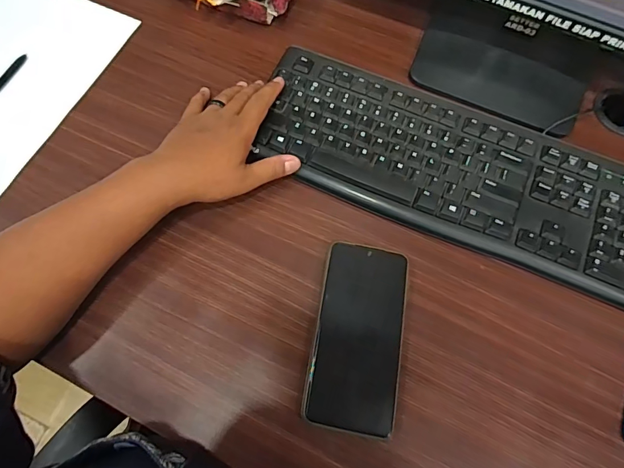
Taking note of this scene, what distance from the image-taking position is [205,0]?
1.530 ft

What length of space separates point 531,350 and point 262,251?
26.3cm

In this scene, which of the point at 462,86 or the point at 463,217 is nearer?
the point at 463,217

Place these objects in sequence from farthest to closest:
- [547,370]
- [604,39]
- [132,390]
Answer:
[604,39] → [547,370] → [132,390]

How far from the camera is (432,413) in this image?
1.201 feet

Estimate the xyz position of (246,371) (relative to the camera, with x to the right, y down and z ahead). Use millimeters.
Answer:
(-59, 122, 361)

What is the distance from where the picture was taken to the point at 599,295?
40.8cm

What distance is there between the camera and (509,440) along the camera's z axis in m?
0.365

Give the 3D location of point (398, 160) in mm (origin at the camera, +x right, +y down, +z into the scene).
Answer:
(87, -76, 434)

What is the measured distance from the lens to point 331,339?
0.369m

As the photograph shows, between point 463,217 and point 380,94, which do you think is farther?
point 380,94

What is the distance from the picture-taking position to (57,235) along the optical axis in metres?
0.318

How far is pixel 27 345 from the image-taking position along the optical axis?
1.052 feet

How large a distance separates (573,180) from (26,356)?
0.537 m

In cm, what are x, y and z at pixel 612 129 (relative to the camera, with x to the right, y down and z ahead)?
(33.5, -11.7, 49.9)

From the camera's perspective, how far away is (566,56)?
1.687ft

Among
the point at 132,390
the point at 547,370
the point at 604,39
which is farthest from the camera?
the point at 604,39

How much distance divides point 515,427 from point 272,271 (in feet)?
0.818

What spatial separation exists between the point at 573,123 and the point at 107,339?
53.7 cm

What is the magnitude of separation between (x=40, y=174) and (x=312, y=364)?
13.32 inches

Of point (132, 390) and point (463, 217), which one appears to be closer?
point (132, 390)

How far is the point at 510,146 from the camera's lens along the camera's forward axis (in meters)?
0.448

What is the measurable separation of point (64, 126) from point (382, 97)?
352 millimetres
